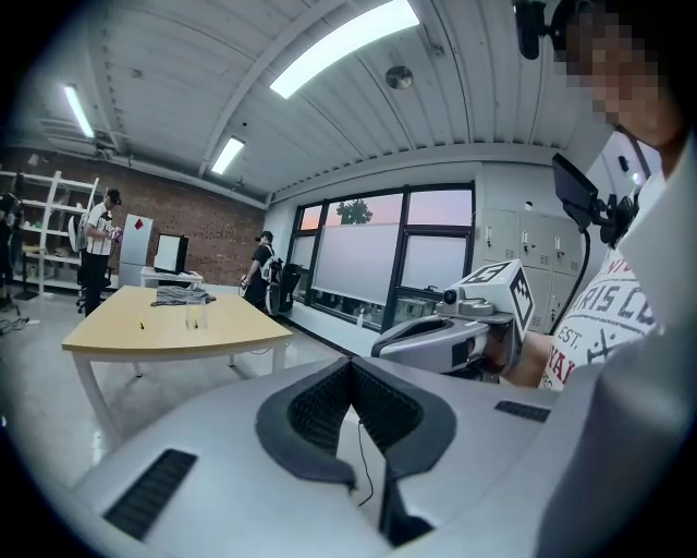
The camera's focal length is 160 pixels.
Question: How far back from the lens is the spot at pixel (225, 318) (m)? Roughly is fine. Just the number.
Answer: 0.8

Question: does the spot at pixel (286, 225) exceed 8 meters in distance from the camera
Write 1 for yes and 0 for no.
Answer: 0

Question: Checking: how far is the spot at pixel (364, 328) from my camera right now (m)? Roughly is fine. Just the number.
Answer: 2.4

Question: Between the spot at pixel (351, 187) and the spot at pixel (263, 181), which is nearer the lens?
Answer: spot at pixel (351, 187)

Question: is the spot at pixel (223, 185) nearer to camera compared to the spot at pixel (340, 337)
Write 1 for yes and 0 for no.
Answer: 0

